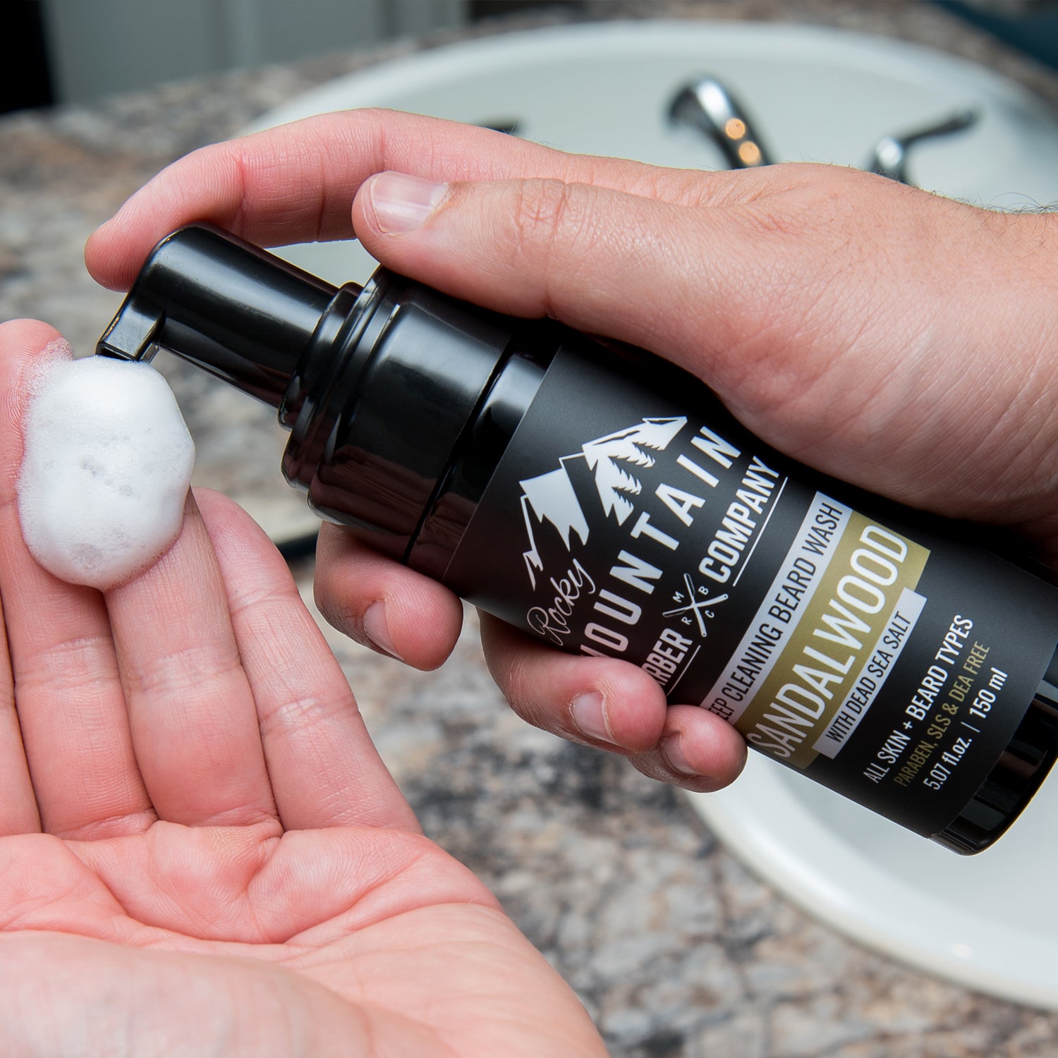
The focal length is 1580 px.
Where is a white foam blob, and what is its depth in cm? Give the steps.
Pixel: (103, 469)
Opposite edges: (96, 587), (107, 357)
Apparent size = √((107 - 96)² + (587 - 357)²) = 230 px
Physical size ≈ 3.7 cm
Depth = focal length · physical size / apparent size = 1580 · 3.7 / 230 = 25.4 cm
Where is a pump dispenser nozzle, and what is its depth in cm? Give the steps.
Pixel: (221, 310)
Opposite edges: (126, 298), (317, 325)
Apparent size = √((317 - 126)² + (325 - 298)²) = 193 px
Physical size ≈ 3.0 cm
Depth = focal length · physical size / apparent size = 1580 · 3.0 / 193 = 24.6 cm
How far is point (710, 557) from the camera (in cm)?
23.3
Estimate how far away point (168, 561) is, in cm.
26.2
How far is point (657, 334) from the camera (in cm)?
25.3
